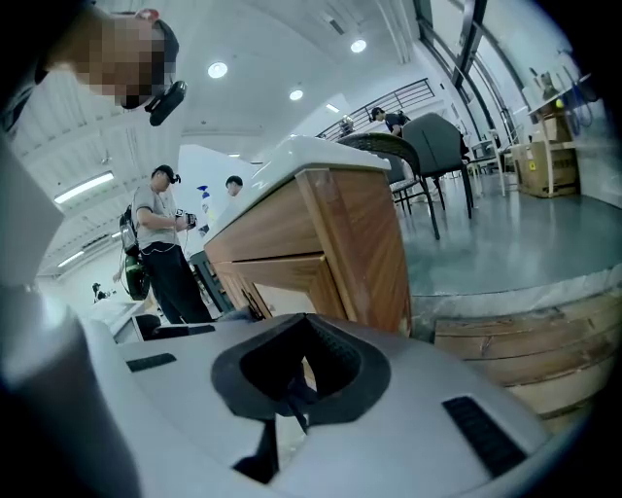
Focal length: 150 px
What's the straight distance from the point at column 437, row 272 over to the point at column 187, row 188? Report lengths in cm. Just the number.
424.4
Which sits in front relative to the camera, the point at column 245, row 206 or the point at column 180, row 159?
point at column 245, row 206
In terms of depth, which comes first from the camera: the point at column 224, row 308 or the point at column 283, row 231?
point at column 283, row 231
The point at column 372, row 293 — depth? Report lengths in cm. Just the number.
17.7
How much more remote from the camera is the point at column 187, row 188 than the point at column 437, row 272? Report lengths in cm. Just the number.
220.4
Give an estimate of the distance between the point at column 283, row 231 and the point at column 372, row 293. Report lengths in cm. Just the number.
13.7
